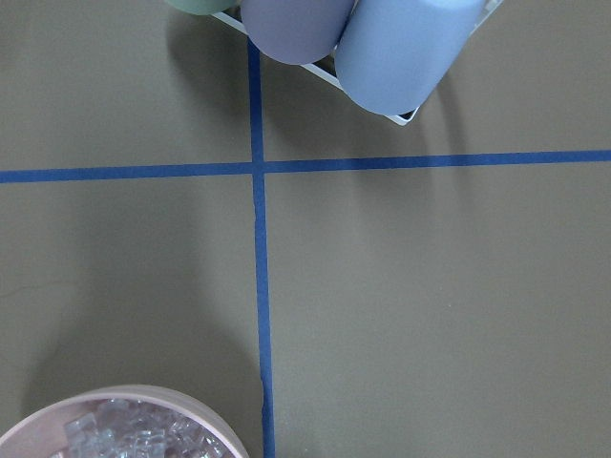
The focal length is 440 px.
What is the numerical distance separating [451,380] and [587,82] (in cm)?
29.4

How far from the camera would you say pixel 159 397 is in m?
0.29

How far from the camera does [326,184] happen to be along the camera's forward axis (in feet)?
1.25

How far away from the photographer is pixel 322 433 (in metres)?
0.38

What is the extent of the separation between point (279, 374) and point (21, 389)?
215 mm

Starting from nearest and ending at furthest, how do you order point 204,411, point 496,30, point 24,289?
point 204,411, point 24,289, point 496,30

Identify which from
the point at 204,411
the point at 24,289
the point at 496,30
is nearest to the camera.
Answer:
the point at 204,411

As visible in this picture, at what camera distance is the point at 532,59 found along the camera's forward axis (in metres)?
0.39

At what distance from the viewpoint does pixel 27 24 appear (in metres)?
0.37

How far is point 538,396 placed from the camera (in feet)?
1.29

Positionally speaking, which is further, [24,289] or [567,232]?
[567,232]

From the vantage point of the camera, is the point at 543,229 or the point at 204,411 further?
the point at 543,229

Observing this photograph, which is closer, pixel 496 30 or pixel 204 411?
pixel 204 411

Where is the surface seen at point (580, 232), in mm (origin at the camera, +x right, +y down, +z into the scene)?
(246, 4, 395)

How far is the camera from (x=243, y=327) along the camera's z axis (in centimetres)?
37.7

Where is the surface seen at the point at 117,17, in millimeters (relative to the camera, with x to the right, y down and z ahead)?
(-160, -178, 373)

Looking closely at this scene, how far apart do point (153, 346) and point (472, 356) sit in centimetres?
27.6

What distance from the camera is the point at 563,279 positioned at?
0.39 meters

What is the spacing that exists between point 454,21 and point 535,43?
0.21m

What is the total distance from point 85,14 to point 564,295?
0.48 m

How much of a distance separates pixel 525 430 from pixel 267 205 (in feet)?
0.99

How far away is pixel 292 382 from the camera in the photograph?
1.245ft

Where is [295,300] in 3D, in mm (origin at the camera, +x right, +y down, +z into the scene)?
(-10, 63, 380)
